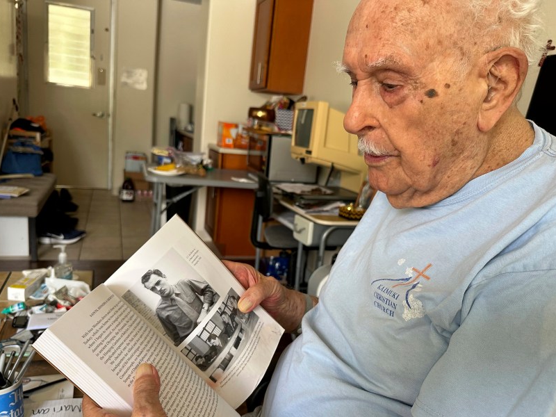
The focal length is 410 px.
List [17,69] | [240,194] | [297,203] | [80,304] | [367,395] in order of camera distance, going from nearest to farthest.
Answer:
1. [80,304]
2. [367,395]
3. [297,203]
4. [240,194]
5. [17,69]

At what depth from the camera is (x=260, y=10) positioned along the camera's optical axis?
11.9 ft

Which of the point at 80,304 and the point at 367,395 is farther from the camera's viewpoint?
the point at 367,395

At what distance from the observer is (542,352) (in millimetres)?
468

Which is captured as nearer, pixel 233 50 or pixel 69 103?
pixel 233 50

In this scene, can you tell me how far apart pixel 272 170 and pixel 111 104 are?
3411mm

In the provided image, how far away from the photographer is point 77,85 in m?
5.29

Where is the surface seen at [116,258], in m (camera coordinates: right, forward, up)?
(-1.26, 3.18, -0.39)

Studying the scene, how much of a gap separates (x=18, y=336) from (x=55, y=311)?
5.5 inches

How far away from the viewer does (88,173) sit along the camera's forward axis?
557 centimetres

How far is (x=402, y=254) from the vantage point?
725 mm

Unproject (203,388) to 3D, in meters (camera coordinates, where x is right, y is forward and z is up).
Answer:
(-0.13, 0.69, -0.30)

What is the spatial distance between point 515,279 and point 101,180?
19.2 feet

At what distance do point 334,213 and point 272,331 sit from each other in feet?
4.96

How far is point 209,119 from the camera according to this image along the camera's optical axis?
12.6 feet

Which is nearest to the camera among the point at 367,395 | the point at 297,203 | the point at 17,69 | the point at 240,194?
the point at 367,395

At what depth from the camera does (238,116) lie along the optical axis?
3.93m

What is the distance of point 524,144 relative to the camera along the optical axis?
65cm

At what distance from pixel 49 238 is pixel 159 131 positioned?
9.48ft

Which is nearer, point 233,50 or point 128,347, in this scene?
point 128,347

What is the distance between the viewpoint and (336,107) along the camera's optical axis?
9.75ft

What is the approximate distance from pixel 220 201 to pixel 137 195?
2.23m

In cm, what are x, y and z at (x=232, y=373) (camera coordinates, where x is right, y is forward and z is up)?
(-9, 77, -31)
